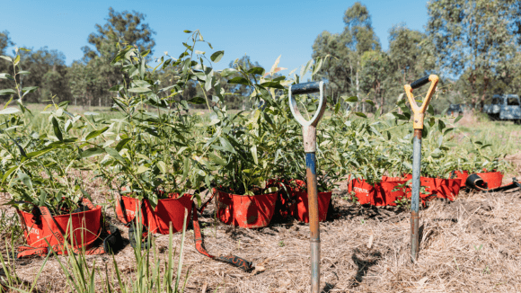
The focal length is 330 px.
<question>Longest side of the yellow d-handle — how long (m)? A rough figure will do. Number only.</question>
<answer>0.2</answer>
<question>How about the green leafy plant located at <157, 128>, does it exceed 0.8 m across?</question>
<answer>Nope</answer>
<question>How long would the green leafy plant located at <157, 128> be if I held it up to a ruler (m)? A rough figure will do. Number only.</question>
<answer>0.7</answer>
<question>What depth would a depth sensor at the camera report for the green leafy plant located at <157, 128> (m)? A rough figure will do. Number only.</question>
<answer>1.4</answer>
